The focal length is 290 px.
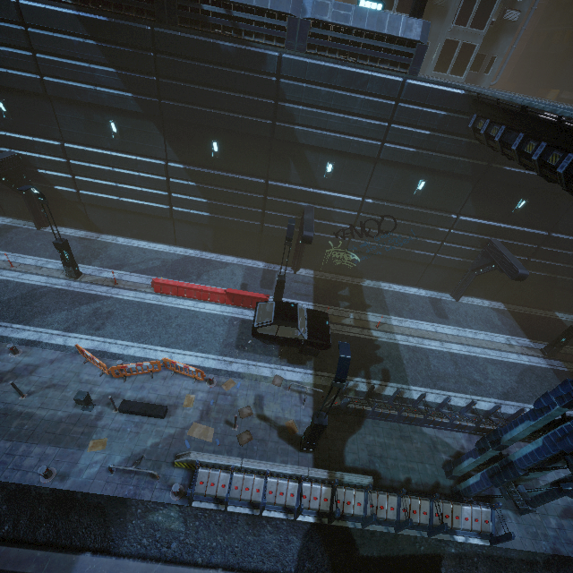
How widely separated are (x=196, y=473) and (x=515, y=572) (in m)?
12.0

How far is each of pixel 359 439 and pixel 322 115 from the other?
1563 centimetres

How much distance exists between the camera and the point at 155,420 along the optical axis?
11617 millimetres

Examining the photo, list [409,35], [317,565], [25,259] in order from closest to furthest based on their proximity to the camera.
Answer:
1. [317,565]
2. [409,35]
3. [25,259]

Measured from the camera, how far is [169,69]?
45.9 feet

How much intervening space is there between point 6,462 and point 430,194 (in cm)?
2276

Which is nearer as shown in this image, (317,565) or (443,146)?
(317,565)

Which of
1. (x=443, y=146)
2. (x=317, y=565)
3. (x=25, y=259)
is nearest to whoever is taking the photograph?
(x=317, y=565)

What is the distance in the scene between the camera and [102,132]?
16.2 m

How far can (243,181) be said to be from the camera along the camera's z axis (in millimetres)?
17219

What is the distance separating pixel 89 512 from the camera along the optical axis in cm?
967

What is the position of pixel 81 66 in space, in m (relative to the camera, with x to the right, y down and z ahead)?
(-10.12, -10.87, 14.17)

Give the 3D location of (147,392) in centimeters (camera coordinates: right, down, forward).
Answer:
(-604, 460, 1242)

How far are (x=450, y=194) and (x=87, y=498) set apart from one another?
72.3 feet

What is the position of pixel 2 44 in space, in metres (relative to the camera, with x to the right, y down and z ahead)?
(-13.80, -11.76, 13.91)

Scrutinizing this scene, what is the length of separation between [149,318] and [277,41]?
1510 centimetres

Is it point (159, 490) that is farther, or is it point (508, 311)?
point (508, 311)

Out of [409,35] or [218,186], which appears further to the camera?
[218,186]

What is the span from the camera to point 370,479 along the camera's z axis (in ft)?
34.2

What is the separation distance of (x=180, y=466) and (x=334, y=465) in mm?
5871

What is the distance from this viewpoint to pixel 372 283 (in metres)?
21.1

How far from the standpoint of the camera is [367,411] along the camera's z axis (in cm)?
1273

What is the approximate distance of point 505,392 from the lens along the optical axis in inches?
608
